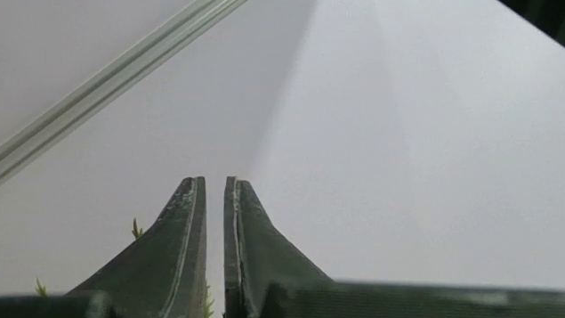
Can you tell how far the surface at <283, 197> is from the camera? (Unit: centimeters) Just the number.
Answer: 70.2
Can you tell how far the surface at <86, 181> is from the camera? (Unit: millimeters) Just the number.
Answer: 724
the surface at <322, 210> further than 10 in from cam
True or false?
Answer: true
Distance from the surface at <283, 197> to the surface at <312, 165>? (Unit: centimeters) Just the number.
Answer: 5.4
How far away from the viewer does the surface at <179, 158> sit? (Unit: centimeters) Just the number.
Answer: 72.8
